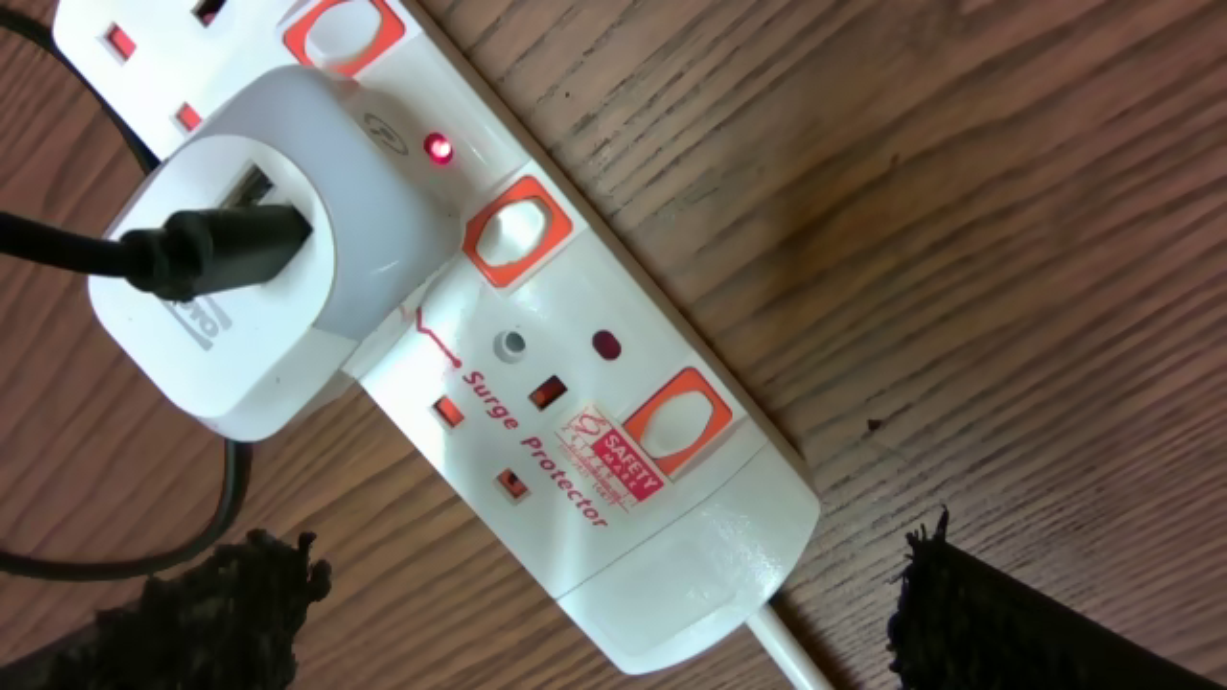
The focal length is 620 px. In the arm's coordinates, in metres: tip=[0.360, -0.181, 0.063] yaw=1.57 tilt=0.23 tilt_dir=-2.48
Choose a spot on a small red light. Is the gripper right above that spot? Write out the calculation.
Small red light: pixel (441, 152)
Going straight down, the gripper lands at: (637, 449)
Gap right in the picture ≈ -0.043 m
Gap up in the picture ≈ 0.064 m
Picture right, in the arm's axes = (cos(yaw), sin(yaw)) = (cos(1.57), sin(1.57)) = (0.001, 1.000)
Picture up, in the arm's axes = (-sin(yaw), cos(yaw)) = (-1.000, 0.001)
Move = gap right × picture right + gap up × picture up = -0.043 × (0.001, 1.000) + 0.064 × (-1.000, 0.001) = (-0.064, -0.043) m
Goal = tip + move = (0.360, -0.181) + (-0.064, -0.043) = (0.296, -0.224) m
Length of the move = √((-0.064)² + (-0.043)²) = 0.077 m
Lined up (within 0.02 m)? 0.077 ≥ 0.02, so no
